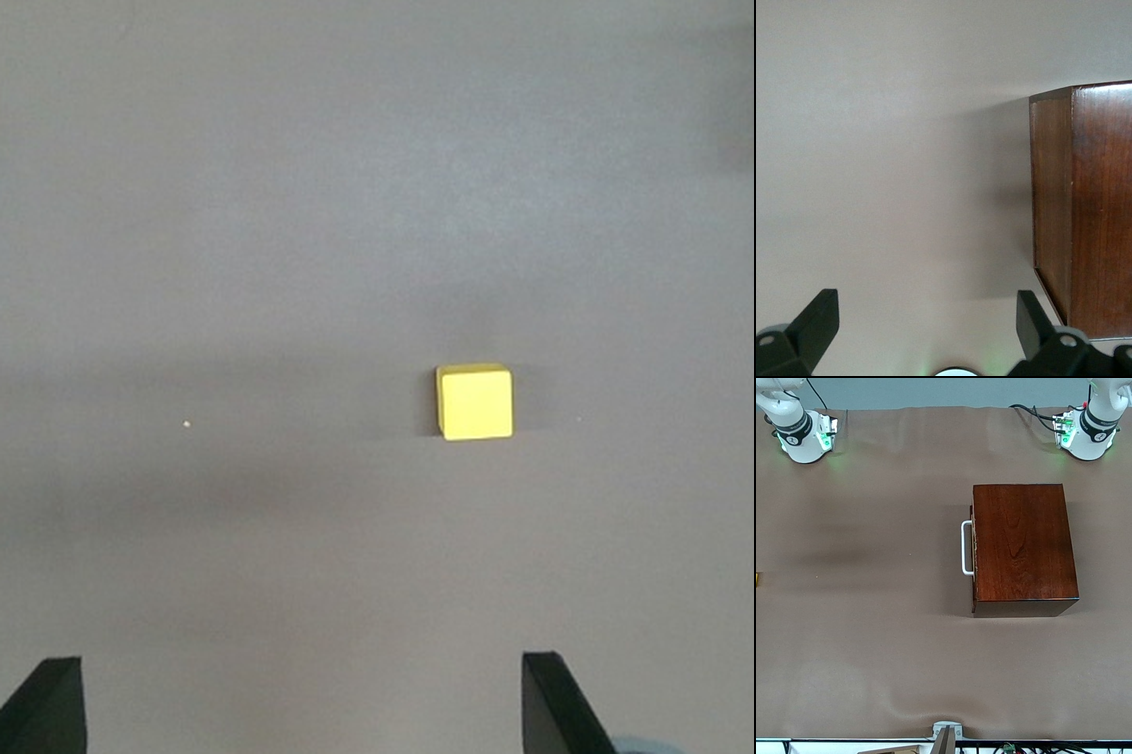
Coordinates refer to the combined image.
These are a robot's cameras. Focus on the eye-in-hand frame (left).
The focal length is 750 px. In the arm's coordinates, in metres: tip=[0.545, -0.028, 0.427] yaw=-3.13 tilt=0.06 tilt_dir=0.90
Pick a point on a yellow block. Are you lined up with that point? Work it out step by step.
Yellow block: pixel (473, 403)
Where the gripper would land: (355, 383)
Offset right in the image ≈ 0.088 m
Offset up in the image ≈ -0.009 m
Image right, in the arm's axes = (cos(yaw), sin(yaw)) = (cos(-3.13), sin(-3.13)) = (-1.000, -0.012)
Image up, in the arm's axes = (-sin(yaw), cos(yaw)) = (0.012, -1.000)
Move = offset right · image right + offset up · image up = 0.088 · (-1.000, -0.012) + (-0.009) · (0.012, -1.000) = (-0.088, 0.008) m
Goal = tip + move = (0.545, -0.028) + (-0.088, 0.008) = (0.457, -0.020) m
Length of the move = √((-0.088)² + 0.008²) = 0.088 m
Lined up (within 0.02 m)? 0.088 ≥ 0.02, so no
